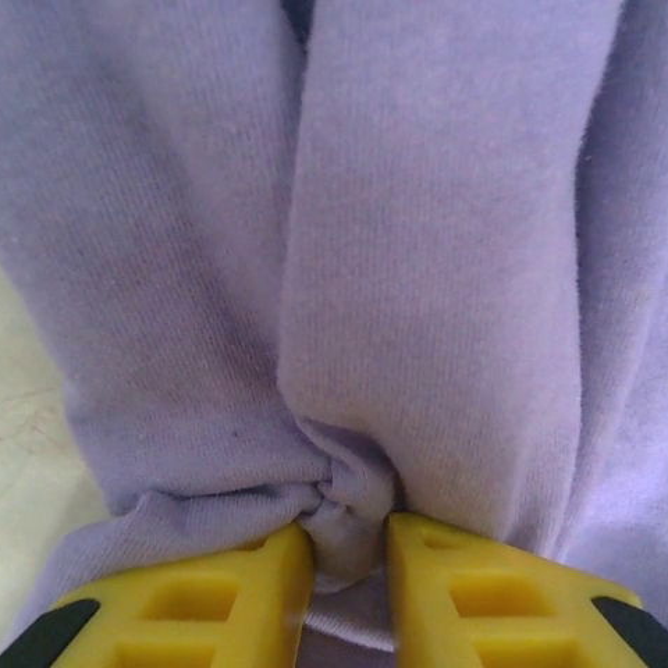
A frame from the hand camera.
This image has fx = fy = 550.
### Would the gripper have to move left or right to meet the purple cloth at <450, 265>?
right

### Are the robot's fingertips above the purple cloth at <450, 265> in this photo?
no

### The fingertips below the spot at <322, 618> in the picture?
no

